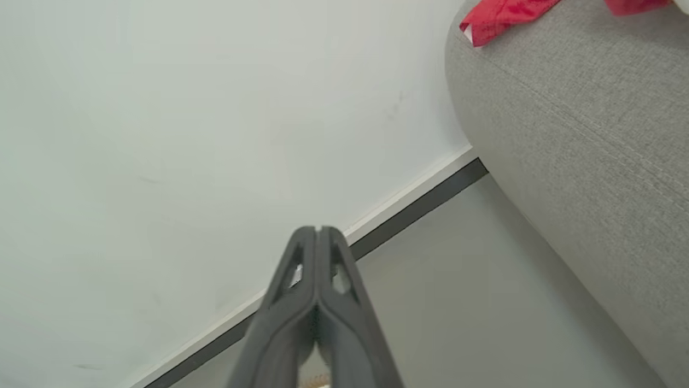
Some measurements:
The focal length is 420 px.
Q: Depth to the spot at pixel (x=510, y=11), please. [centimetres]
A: 32.6 centimeters
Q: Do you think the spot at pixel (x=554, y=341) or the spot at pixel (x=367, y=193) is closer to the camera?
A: the spot at pixel (x=554, y=341)
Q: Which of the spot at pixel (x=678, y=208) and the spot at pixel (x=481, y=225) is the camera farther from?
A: the spot at pixel (x=481, y=225)
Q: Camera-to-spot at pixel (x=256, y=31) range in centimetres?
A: 54.7 centimeters
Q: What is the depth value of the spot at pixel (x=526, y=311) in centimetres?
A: 54.5 centimeters
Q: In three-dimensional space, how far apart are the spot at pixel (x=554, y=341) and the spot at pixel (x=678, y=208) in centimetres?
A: 36.1 centimeters
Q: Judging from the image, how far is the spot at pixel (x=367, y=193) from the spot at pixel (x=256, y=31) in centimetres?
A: 31.2 centimeters
